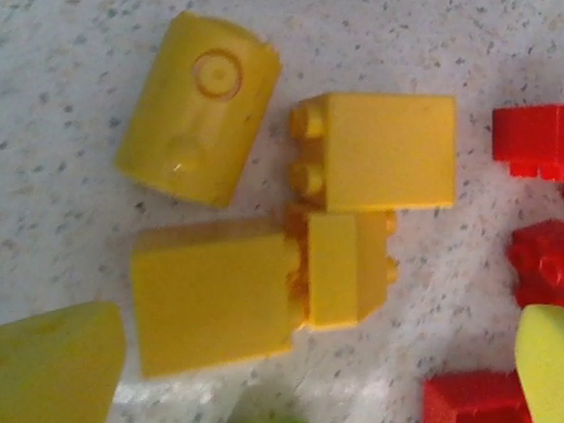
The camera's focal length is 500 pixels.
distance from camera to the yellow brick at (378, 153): 5 in.
